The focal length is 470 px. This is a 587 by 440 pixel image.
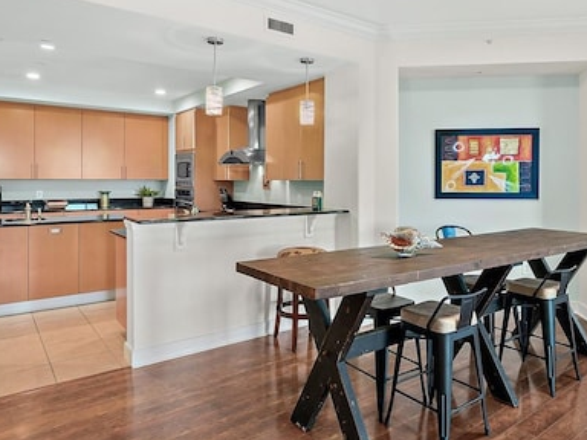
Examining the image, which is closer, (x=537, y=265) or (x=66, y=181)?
(x=537, y=265)

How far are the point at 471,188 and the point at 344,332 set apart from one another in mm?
2911

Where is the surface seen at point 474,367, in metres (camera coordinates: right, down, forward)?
(1.23, 0.99, 3.17)

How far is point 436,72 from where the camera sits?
167 inches

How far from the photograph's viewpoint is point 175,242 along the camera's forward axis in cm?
351

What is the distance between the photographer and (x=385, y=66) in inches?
160

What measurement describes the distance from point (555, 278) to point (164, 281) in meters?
2.72

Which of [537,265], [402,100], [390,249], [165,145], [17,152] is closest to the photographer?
[390,249]

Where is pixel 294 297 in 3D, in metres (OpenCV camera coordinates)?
(0.01, 0.58, 3.64)

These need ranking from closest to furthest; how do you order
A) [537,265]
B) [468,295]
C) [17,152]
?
1. [468,295]
2. [537,265]
3. [17,152]

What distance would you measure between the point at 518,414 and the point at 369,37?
3.07 meters

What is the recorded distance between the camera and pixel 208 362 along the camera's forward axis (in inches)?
136

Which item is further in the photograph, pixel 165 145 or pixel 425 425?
pixel 165 145

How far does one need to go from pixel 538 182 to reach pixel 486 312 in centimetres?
220

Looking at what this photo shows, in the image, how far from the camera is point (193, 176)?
6.46 m

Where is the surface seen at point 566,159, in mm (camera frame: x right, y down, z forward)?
(2602, -577, 4252)

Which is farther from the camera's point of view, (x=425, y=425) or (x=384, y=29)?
(x=384, y=29)

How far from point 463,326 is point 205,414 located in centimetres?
149

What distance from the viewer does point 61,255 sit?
16.3ft

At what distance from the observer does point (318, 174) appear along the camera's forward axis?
14.8 ft

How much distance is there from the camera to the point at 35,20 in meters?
2.95

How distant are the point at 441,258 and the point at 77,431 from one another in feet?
6.81

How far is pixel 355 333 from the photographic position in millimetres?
2216
